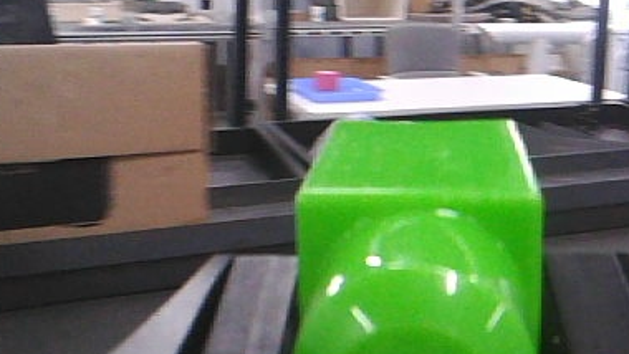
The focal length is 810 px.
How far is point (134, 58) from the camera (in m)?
1.00
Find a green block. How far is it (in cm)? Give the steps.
Position in the image: (417, 196)
Opposite edges: (298, 313), (542, 313)
Span in pixels = 542 - 298 = 244 px
Actual span ≈ 3.1 cm
Depth = focal length * actual span / span in pixels = 810 * 3.1 / 244 = 10.3 cm
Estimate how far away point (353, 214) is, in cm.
10.8
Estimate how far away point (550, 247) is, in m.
1.16
